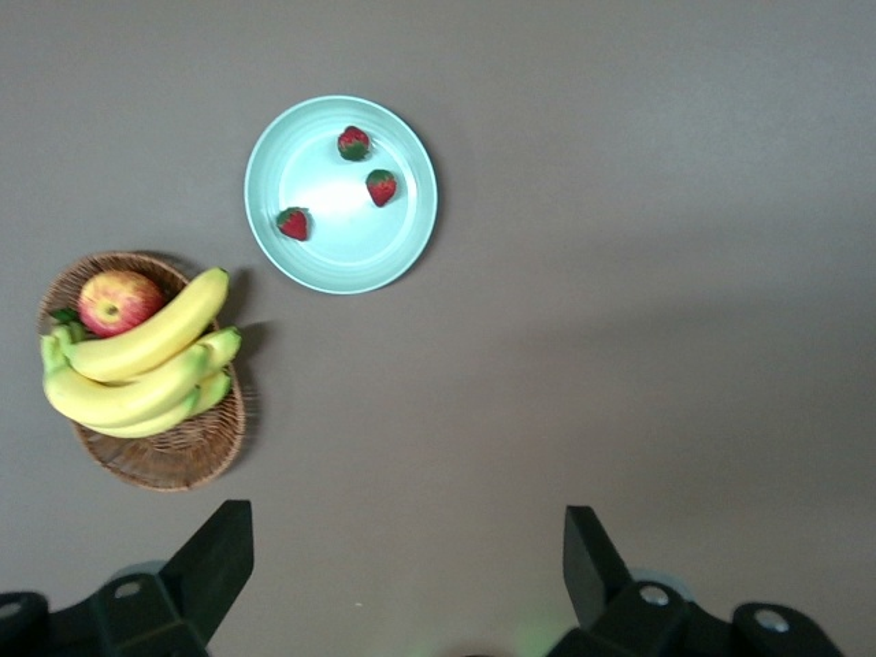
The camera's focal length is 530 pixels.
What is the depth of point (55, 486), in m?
0.65
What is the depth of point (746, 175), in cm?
54.9
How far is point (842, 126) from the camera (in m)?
0.54
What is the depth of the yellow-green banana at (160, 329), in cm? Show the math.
Physical span ≈ 15.9 cm
Edge pixels: (79, 372), (226, 295)
Span in the image = sqrt((226 - 79)^2 + (372 - 295)^2) = 166 px
Depth = focal length * physical span / span in the image = 530 * 15.9 / 166 = 50.8 cm
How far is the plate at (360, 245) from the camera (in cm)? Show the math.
Physical span ≈ 19.7 cm
Edge pixels: (341, 96), (341, 293)
Span in the image = 293 - 96 = 197 px
Depth = focal length * physical span / span in the image = 530 * 19.7 / 197 = 53.0 cm
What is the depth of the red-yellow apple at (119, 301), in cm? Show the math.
Physical span ≈ 6.1 cm
Edge pixels: (104, 272), (132, 327)
Span in the image = sqrt((132 - 104)^2 + (327 - 272)^2) = 62 px
Depth = focal length * physical span / span in the image = 530 * 6.1 / 62 = 52.1 cm
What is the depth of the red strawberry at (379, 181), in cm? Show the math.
Physical span ≈ 3.4 cm
Edge pixels: (374, 170), (389, 200)
Span in the image = sqrt((389 - 374)^2 + (200 - 170)^2) = 34 px
Depth = focal length * physical span / span in the image = 530 * 3.4 / 34 = 53.0 cm
